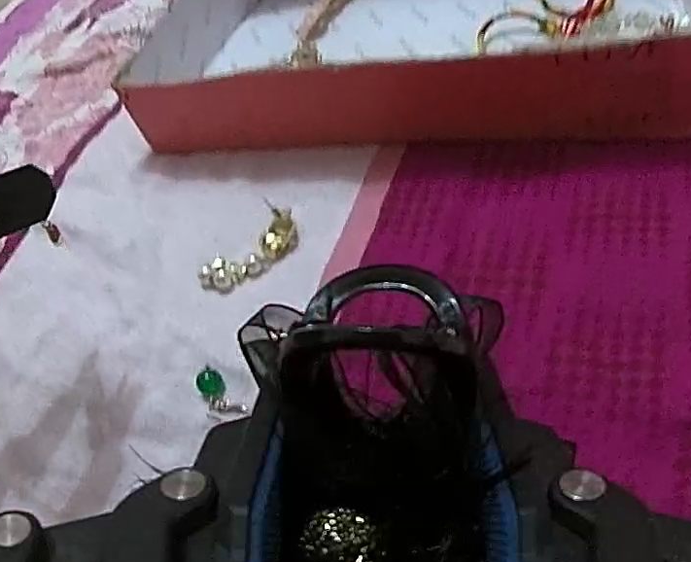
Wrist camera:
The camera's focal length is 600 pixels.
Which of the green drop earring at pixel (x=213, y=386) and the pearl earring at pixel (x=247, y=255) is at the greater distance from the camera?
A. the green drop earring
B. the pearl earring
-> B. the pearl earring
Pixel (x=184, y=257) is how far from the camera?
A. 24.9 cm
B. 15.3 cm
-> A. 24.9 cm
Which is closer to the camera if you compare pixel (x=635, y=121) and pixel (x=598, y=432)?
A. pixel (x=598, y=432)
B. pixel (x=635, y=121)
-> A. pixel (x=598, y=432)
Is it pixel (x=400, y=138) or pixel (x=177, y=61) that's farther from the camera?
A. pixel (x=400, y=138)
B. pixel (x=177, y=61)
-> B. pixel (x=177, y=61)
distance the pearl earring at pixel (x=247, y=255) and the green drop earring at pixel (x=213, y=386)
A. 10.9 cm
B. 1.7 cm
C. 5.9 cm
D. 3.2 cm
-> C. 5.9 cm
Which sits further from the lens, pixel (x=612, y=471) or pixel (x=666, y=185)?
A. pixel (x=612, y=471)
B. pixel (x=666, y=185)
-> B. pixel (x=666, y=185)
